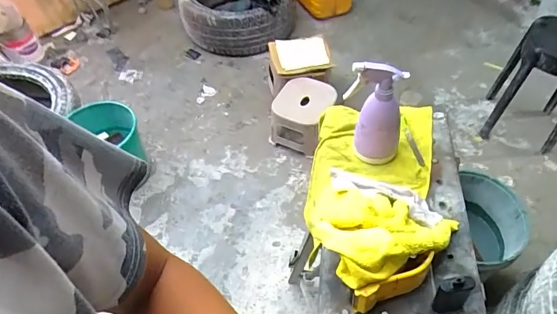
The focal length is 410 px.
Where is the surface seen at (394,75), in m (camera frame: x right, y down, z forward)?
(0.187, -0.131, 0.654)

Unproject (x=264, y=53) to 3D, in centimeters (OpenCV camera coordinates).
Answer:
(-6.1, -47.4, 188.4)

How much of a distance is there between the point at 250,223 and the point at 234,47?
86.6cm

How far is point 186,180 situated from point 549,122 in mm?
1551

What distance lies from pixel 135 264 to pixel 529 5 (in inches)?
104.86

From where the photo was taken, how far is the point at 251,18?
1.807 meters

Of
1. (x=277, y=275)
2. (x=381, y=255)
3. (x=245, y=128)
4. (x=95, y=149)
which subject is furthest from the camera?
(x=245, y=128)

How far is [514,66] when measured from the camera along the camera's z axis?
5.232 ft

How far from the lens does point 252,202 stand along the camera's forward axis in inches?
60.52

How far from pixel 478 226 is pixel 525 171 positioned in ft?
2.140

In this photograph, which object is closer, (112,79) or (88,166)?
(88,166)

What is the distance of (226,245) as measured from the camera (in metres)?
1.418

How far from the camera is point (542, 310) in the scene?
87.2 cm

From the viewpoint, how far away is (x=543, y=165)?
1.593 m

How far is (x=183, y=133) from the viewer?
5.685ft

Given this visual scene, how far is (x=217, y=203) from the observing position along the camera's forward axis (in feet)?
4.949

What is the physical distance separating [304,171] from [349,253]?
104.4cm

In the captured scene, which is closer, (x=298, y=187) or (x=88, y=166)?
(x=88, y=166)

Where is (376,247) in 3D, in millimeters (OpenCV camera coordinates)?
(135, 124, 548)

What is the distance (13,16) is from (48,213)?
199.4 cm

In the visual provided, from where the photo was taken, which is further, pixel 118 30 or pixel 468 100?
pixel 118 30

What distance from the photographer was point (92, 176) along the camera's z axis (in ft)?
0.942

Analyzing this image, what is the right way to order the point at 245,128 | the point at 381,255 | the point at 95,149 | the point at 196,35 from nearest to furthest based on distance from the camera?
the point at 95,149 < the point at 381,255 < the point at 245,128 < the point at 196,35
